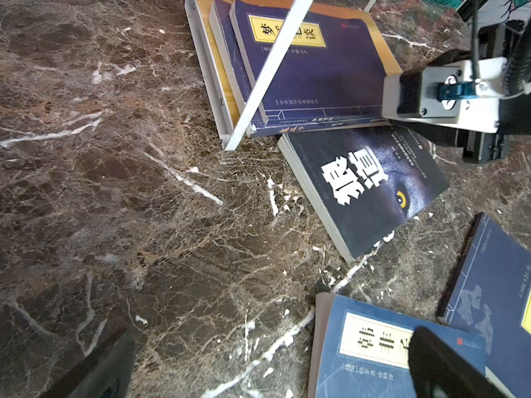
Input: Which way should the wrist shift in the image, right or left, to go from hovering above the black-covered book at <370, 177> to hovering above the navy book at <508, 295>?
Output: Right
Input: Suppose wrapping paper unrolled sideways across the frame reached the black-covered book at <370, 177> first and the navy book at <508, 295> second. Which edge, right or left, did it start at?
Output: Left
